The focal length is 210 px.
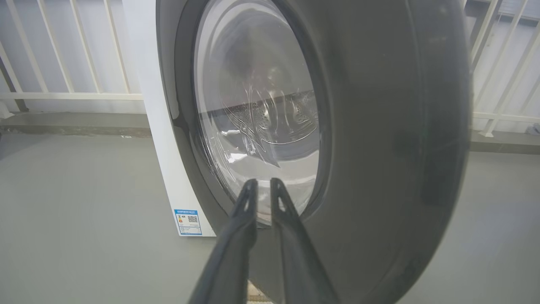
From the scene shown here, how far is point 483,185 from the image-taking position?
948mm

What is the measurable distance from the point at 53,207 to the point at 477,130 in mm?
2213

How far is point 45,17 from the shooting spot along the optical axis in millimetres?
947

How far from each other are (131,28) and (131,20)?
0.013 meters

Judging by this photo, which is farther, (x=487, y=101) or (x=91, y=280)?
(x=487, y=101)

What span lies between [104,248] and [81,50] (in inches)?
41.29

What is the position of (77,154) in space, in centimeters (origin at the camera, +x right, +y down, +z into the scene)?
(-97.0, 4.2, 102.8)

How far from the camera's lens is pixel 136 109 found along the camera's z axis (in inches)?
50.38

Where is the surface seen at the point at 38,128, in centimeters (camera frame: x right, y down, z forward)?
(-134.8, -10.2, 115.5)

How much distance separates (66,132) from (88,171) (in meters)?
0.528

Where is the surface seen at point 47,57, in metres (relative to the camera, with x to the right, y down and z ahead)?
(-1.170, -0.471, 1.035)

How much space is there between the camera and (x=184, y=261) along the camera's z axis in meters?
0.567

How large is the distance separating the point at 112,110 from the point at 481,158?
7.378 feet

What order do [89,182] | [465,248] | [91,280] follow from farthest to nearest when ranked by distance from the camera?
[89,182] → [465,248] → [91,280]

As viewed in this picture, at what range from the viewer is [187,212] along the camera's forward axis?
57.5cm

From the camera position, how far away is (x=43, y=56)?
1033mm

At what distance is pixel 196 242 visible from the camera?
62.3cm

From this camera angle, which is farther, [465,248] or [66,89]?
[66,89]

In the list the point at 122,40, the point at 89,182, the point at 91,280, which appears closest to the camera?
the point at 91,280

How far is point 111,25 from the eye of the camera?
100.0 centimetres

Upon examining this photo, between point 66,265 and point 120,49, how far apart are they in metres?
1.012

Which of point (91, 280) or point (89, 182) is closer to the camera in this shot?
point (91, 280)

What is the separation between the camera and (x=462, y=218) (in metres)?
0.755
